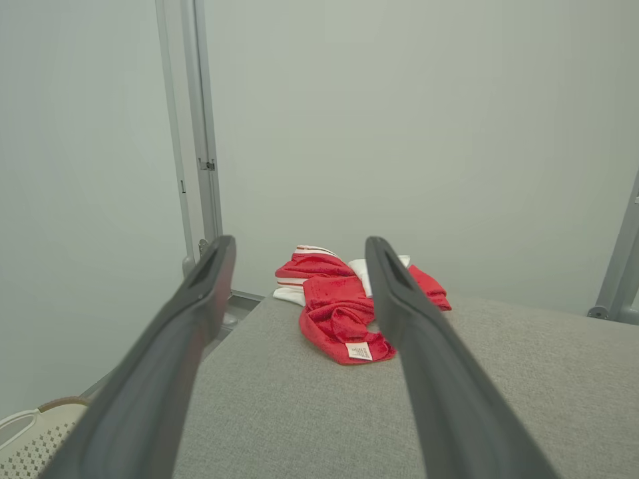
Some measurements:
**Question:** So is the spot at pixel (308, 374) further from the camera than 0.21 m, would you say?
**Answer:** yes

